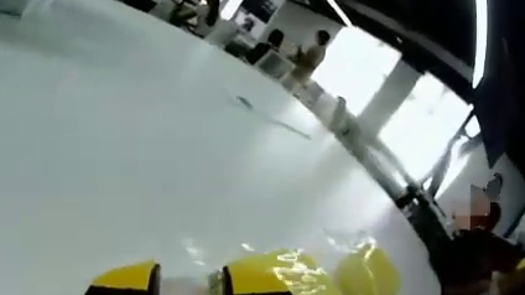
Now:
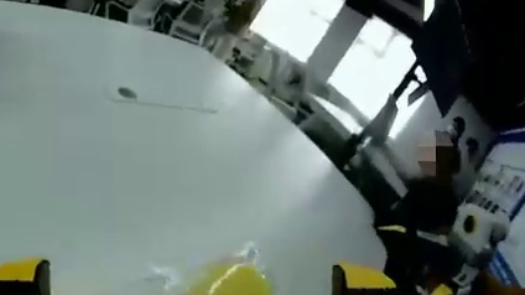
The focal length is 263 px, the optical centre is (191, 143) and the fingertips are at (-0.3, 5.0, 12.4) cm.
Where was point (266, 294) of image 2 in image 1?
[396, 272]
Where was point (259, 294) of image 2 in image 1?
[392, 271]
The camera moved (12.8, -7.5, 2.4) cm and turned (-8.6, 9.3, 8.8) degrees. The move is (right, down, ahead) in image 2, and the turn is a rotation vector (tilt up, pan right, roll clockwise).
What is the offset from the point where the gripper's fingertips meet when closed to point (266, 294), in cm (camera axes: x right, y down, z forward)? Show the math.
In image 1: (396, 272)
Lens distortion: too large to triangulate
Depth ~ 22.5 cm
Right of the camera ~ 7.5 cm
Down from the camera ~ 15.1 cm
Offset = (right, down, depth) - fingertips = (7.5, 15.1, 22.5) - (-0.3, 5.0, 12.4) = (7.8, 10.1, 10.1) cm
Would closing now pinch that exact spot? no
